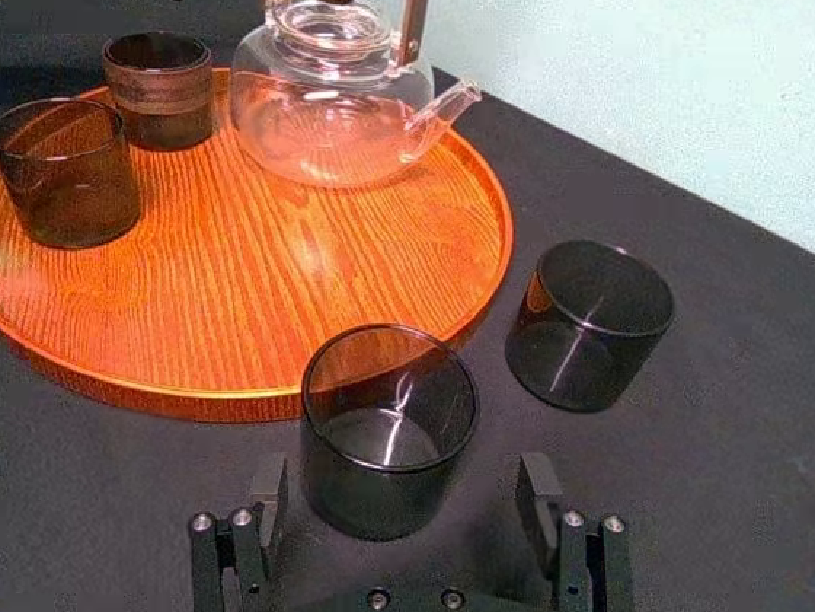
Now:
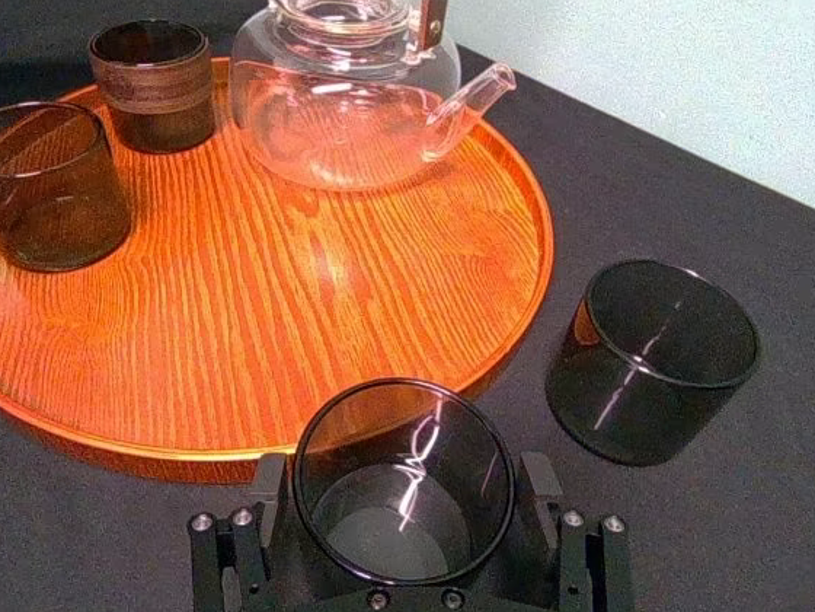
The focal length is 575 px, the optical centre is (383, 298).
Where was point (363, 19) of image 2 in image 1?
[349, 38]
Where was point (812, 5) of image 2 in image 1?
[727, 41]
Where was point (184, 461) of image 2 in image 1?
[199, 398]
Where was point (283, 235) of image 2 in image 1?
[277, 223]
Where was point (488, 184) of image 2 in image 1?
[456, 185]
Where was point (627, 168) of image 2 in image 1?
[578, 175]
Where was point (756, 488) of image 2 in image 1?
[676, 429]
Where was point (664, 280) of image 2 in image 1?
[600, 256]
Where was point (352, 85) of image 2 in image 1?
[339, 94]
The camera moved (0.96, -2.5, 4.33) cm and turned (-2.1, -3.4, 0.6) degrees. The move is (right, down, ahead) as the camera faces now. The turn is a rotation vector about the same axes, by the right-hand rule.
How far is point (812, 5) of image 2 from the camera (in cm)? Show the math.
Match in image 1: (727, 41)
Lens distortion: small
Without the rotation = (727, 41) rotated by (2.1, 3.4, -0.6) degrees = (779, 1)
Shift in x = 779 - 812 = -33 px
Pixels from centre = 779 - 383 = 396 px
Depth = (focal length * move right - pixels from centre * move ahead) / shift = (575 * 0.96 - 396 * 4.33) / (-33) = (552 - 1714.68) / (-33) = -1162.68 / (-33) = 35.2 cm
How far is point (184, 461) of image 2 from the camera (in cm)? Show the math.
Match in image 1: (199, 398)
Lens distortion: small
Without the rotation = (199, 398) rotated by (2.1, 3.4, -0.6) degrees = (238, 377)
Shift in y = 377 - 461 = -84 px
Pixels from centre = 377 - 298 = 79 px
Depth = (focal length * move down - pixels from centre * move ahead) / shift = (575 * (-2.5) - 79 * 4.33) / (-84) = (-1437.5 - 342.07) / (-84) = -1779.57 / (-84) = 21.2 cm
